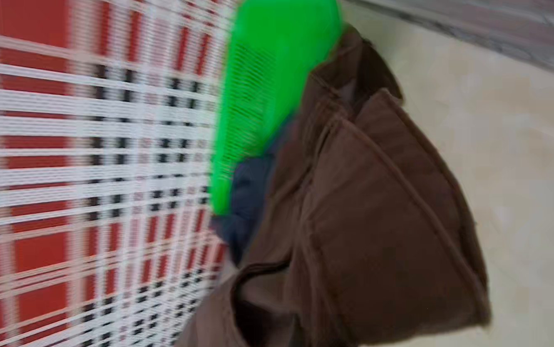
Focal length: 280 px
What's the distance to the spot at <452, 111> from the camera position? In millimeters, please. Approximately 284 mm
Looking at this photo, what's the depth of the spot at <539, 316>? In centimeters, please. Approximately 22.6 cm
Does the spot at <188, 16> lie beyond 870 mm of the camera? No
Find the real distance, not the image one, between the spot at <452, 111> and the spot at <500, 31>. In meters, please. Approximately 0.088 m
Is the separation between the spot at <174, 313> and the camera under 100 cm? Yes
